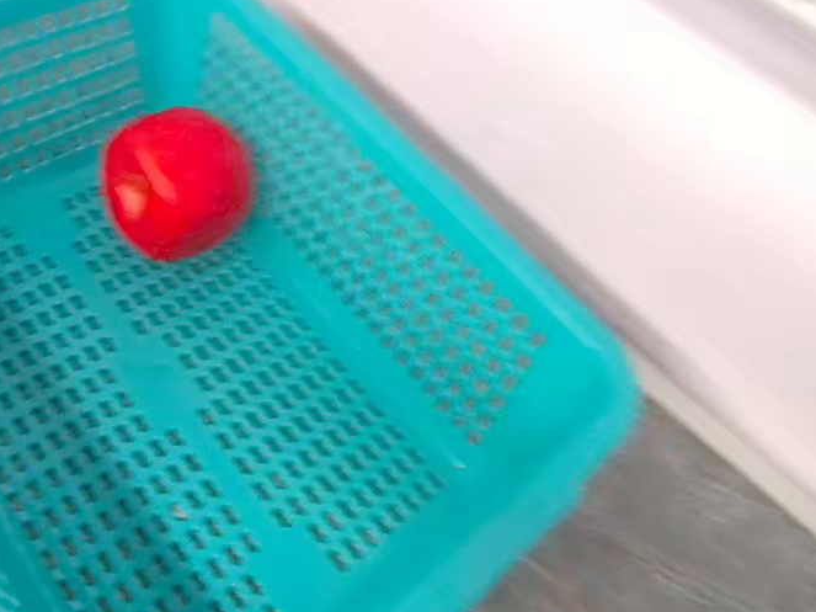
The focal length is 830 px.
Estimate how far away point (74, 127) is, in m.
0.474
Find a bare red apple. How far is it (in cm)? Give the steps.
Position in the image: (177, 182)
Edge pixels: (107, 205), (251, 161)
Apparent span = √((251 − 107)² + (205 − 161)²) = 151 px
Real span ≈ 7.7 cm
Distance from the camera = focal length × real span / apparent span = 830 × 7.7 / 151 = 42.3 cm
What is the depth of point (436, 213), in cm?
37.5
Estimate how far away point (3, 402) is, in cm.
39.5
